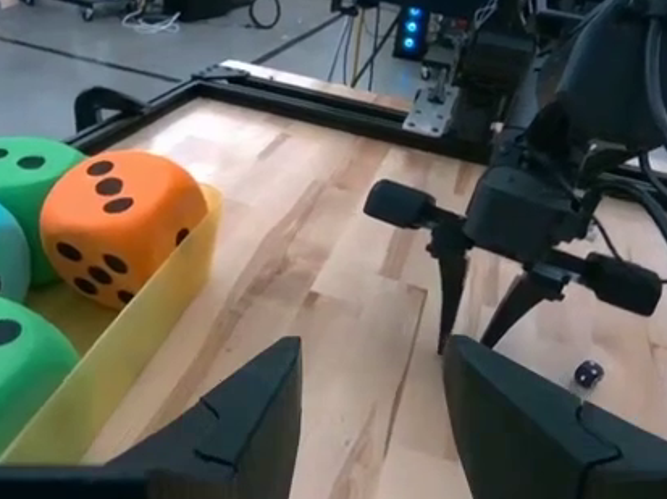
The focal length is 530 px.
the orange die, width
Answer:
It measures about 10.2 centimeters.
